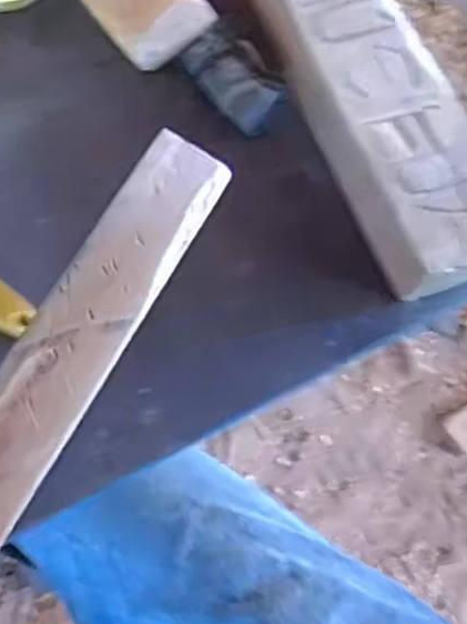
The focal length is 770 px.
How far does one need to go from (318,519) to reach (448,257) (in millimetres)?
807

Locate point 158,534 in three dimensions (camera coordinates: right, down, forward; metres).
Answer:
(-0.050, 0.144, 0.500)

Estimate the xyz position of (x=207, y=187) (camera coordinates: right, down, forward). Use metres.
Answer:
(-0.013, -0.059, 0.363)

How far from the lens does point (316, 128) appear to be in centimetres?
46.7

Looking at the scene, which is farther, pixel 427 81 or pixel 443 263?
pixel 427 81

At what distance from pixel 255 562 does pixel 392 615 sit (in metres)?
0.087

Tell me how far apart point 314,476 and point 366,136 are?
0.795 meters

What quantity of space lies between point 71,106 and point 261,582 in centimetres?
31.6

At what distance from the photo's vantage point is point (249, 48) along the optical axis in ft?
1.490

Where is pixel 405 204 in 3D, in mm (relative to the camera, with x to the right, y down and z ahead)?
(89, -57, 419)

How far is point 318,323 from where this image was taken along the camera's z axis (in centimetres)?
41.8

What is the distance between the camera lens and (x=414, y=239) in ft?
1.355

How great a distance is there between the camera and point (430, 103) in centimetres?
45.0

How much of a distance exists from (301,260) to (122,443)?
0.488ft

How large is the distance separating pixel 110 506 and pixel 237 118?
0.264 m

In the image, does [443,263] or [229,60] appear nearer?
[443,263]

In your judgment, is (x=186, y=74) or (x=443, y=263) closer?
(x=443, y=263)

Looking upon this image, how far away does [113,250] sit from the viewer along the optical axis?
1.112ft

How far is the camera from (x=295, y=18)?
46.3 centimetres

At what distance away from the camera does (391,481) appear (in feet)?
3.846

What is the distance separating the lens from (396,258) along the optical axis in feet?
1.393
